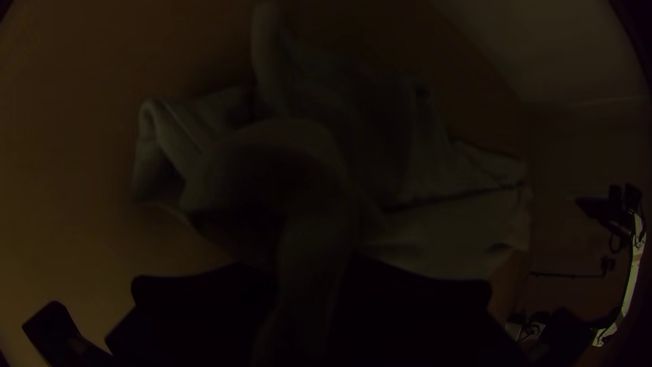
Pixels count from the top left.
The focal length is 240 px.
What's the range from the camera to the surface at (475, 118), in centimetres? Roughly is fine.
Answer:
25 centimetres
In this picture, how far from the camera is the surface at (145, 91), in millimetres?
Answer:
97 millimetres
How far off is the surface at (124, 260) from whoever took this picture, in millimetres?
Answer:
88 millimetres
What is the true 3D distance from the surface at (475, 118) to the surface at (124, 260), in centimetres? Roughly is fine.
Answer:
37 centimetres
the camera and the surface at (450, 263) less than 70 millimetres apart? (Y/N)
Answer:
N
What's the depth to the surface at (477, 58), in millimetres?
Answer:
313 millimetres
